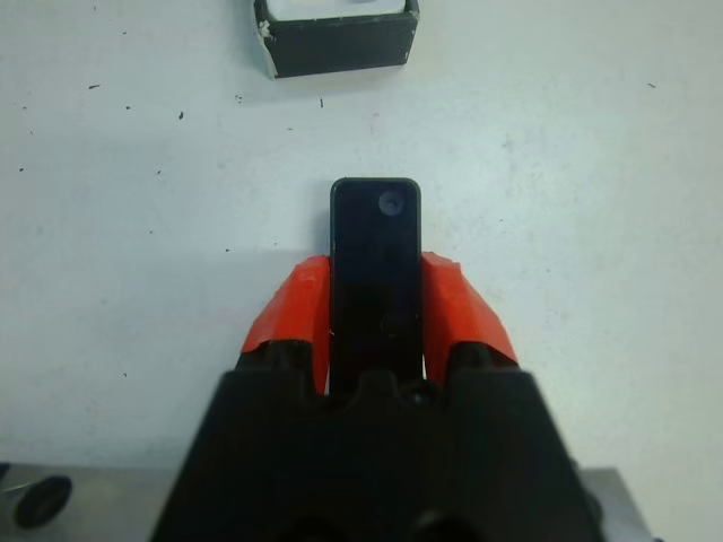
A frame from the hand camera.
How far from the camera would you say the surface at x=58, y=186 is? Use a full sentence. Relative to the camera, the surface at x=58, y=186 sits at a depth of 11.0 cm.
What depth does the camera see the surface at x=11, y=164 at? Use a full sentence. The distance from the camera to the surface at x=11, y=164 is 10.9 cm.
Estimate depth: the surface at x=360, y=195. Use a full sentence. The picture puts the surface at x=360, y=195 at a depth of 10.6 cm.
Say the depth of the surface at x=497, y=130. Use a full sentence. The surface at x=497, y=130 has a depth from the camera of 12.1 cm.
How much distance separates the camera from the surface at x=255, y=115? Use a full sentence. In this image, the depth of the surface at x=255, y=115 is roughly 11.5 cm.
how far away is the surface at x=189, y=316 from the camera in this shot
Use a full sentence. Measured from the camera, the surface at x=189, y=316 is 11.2 cm away.
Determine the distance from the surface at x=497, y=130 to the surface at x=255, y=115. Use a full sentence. As the crow flies, the surface at x=497, y=130 to the surface at x=255, y=115 is 8.5 cm.
